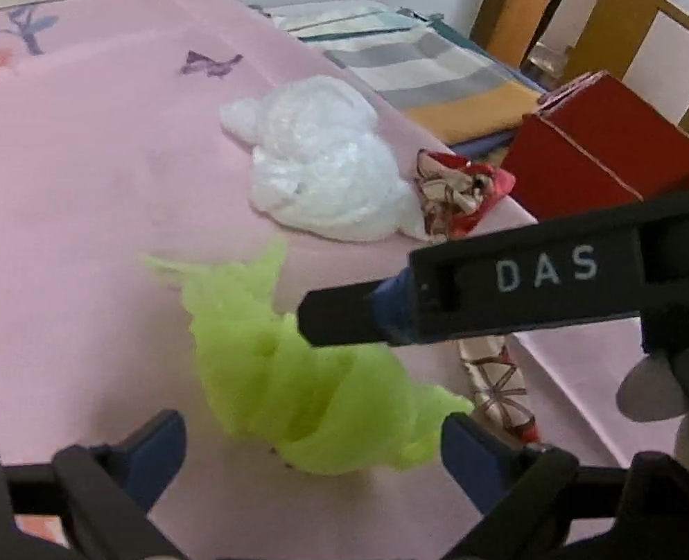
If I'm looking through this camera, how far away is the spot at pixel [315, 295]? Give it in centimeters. ~16.0 centimetres
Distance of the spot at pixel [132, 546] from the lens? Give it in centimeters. ~6.1 centimetres
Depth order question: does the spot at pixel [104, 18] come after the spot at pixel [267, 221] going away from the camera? Yes
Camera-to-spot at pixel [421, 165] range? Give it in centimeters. ~30.2 centimetres
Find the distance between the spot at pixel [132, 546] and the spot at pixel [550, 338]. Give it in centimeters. ~24.7 centimetres
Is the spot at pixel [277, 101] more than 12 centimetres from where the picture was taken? Yes
